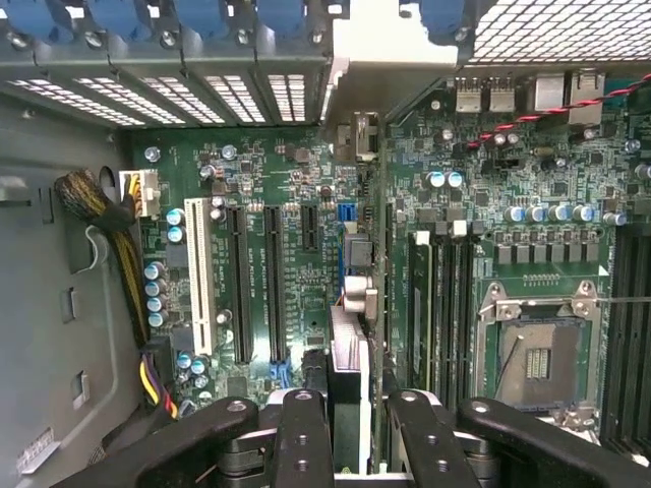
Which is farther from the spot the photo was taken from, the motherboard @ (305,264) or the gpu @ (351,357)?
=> The motherboard
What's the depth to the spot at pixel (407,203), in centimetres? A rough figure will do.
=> About 23 centimetres
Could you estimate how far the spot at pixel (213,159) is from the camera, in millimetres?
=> About 219 millimetres
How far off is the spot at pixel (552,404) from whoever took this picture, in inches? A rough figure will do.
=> About 10 inches
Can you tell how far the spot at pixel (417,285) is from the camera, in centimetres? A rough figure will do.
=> About 23 centimetres
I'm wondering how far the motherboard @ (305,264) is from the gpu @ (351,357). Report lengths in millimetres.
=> About 109 millimetres
